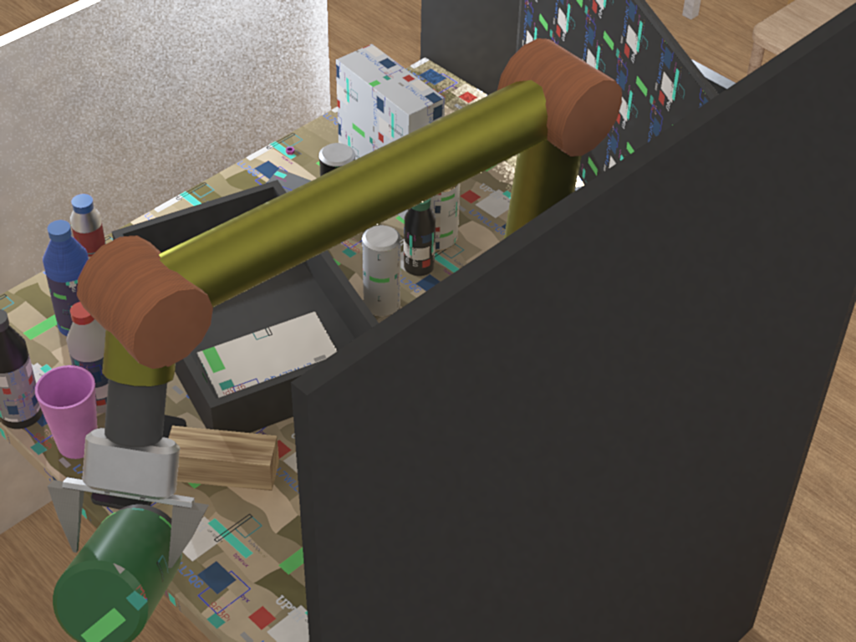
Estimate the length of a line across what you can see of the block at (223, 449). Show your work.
Real size ≈ 6.8 cm
Edge pixels: (220, 484), (225, 431)
Size in the image = √((225 − 220)² + (484 − 431)²) = 53 px
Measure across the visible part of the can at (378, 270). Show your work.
Real size ≈ 5.1 cm
Edge pixels: (363, 270), (399, 270)
Size in the image = 399 − 363 = 36 px
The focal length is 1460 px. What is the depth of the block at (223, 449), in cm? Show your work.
Distance = focal length × real size ÷ size in the image = 1460 × 6.8 ÷ 53 = 187.3 cm
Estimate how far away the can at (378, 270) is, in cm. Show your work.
Distance = focal length × real size ÷ size in the image = 1460 × 5.1 ÷ 36 = 206.8 cm
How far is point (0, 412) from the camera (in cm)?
192.0
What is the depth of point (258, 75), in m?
2.688
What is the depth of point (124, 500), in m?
1.843
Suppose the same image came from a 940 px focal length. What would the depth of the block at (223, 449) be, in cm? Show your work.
Distance = focal length × real size ÷ size in the image = 940 × 6.8 ÷ 53 = 120.6 cm
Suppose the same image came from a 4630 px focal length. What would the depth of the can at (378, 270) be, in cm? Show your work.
Distance = focal length × real size ÷ size in the image = 4630 × 5.1 ÷ 36 = 655.9 cm
